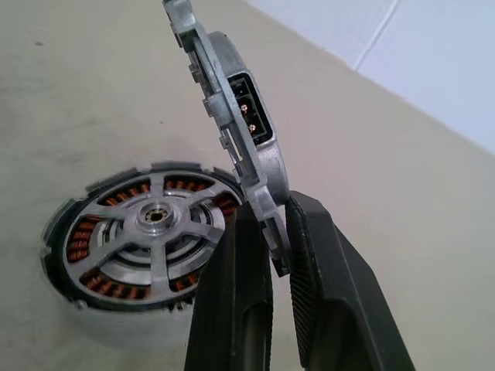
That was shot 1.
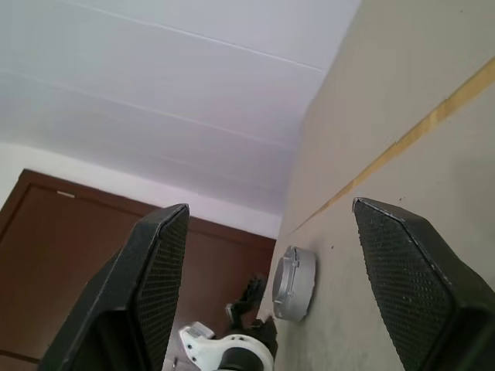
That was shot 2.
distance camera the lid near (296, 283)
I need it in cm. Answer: Approximately 33 centimetres
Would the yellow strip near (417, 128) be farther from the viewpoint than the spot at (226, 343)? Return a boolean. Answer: False
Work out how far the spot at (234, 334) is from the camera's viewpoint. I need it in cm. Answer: Approximately 34 centimetres
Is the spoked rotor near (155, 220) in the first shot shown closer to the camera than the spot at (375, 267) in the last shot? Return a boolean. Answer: False
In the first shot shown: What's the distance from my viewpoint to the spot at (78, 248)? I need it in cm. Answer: Approximately 12 centimetres
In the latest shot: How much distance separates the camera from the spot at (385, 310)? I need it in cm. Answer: Approximately 8 centimetres
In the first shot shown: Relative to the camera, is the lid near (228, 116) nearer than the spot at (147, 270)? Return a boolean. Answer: True
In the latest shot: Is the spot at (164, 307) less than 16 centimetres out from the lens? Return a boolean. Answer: True
